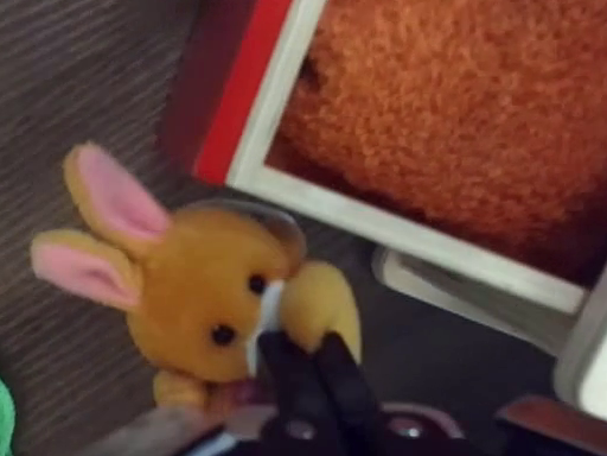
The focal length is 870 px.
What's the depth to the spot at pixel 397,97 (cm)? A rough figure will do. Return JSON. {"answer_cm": 19}
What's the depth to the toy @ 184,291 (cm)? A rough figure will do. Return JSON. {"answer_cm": 17}
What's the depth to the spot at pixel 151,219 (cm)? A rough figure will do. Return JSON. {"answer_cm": 17}
